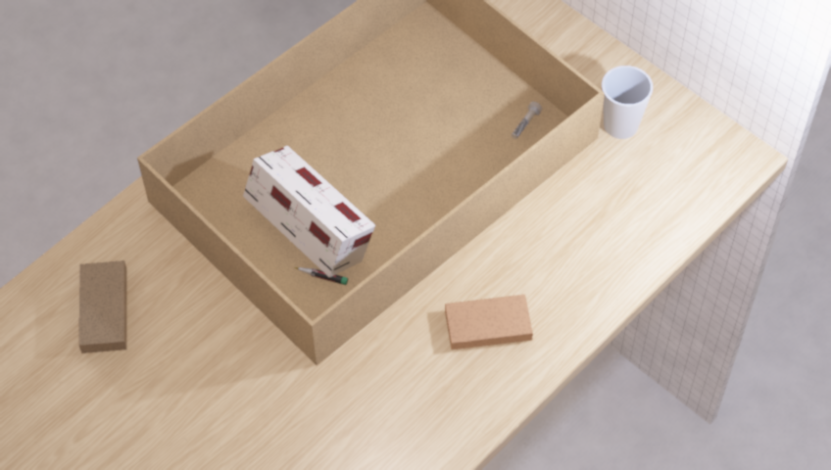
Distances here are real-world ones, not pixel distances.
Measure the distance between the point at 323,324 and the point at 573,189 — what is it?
49.2 centimetres

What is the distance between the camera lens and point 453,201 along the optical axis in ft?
8.657

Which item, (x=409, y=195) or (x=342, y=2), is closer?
(x=409, y=195)

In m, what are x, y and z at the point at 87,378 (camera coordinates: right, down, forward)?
(-0.481, 0.211, 2.479)

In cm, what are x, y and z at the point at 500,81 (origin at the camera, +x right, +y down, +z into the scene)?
(13.9, -25.1, 276.4)

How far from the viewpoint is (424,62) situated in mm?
2787

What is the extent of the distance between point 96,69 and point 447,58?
1.442 metres

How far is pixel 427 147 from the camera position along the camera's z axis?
269.4 cm

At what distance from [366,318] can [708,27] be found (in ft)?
2.289

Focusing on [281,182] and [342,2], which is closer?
[281,182]

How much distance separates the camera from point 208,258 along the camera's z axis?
258.0 centimetres

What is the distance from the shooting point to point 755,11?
8.215ft

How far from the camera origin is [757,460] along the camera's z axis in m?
3.431

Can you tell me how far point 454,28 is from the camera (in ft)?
9.265

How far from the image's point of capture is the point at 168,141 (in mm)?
2567

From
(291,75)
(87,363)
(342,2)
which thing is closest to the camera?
(87,363)

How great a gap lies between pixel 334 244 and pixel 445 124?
33.5 cm
